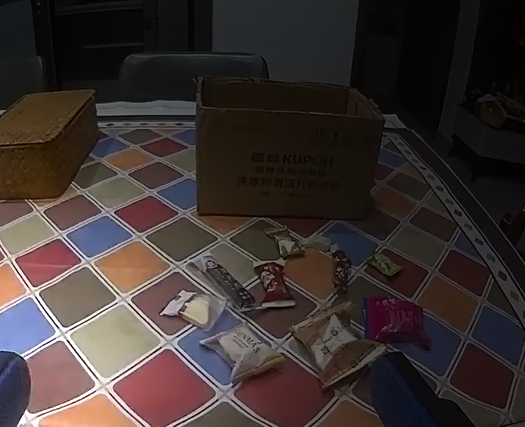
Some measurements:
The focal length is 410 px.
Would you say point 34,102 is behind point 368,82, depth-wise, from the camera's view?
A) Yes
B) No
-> B)
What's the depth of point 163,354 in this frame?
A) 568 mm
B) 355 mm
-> B)
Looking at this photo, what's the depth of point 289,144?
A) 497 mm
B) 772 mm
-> A)
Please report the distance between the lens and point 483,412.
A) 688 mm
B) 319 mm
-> B)
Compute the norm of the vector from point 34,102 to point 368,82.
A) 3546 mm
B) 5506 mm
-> A)
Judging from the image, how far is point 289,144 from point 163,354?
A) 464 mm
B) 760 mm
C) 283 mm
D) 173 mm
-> C)
